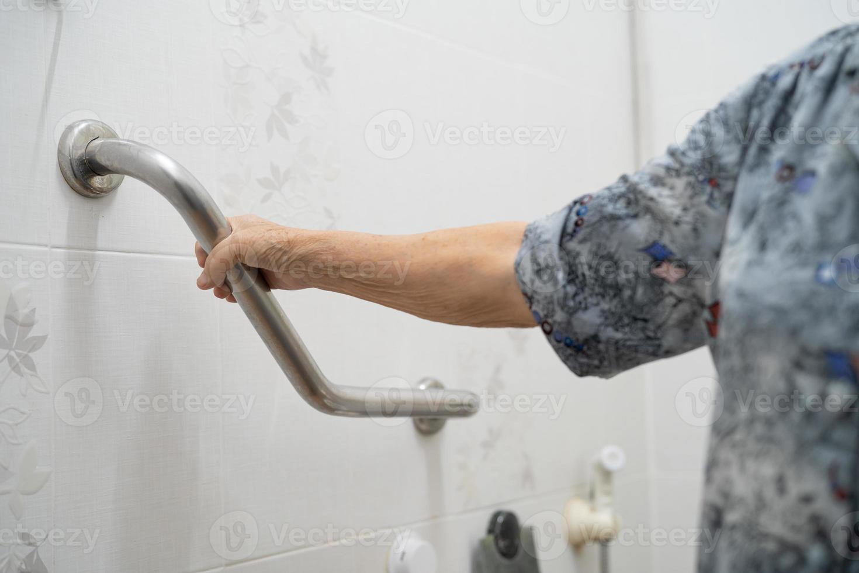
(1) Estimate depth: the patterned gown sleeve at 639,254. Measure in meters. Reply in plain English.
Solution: The patterned gown sleeve at 639,254 appears at a camera distance of 1.024 m.
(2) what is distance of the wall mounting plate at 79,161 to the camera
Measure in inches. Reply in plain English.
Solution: Seen from the camera, the wall mounting plate at 79,161 lies at a depth of 46.1 in.
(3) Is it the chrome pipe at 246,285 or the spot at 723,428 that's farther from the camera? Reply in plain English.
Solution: Given the chrome pipe at 246,285 and the spot at 723,428, the farther one from the lens is the chrome pipe at 246,285.
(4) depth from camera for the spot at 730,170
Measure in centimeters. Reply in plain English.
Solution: From the lens, the spot at 730,170 is about 97.6 cm away.
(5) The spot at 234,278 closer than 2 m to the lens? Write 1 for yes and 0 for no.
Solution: 1
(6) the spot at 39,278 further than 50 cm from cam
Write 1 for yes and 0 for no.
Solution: 1
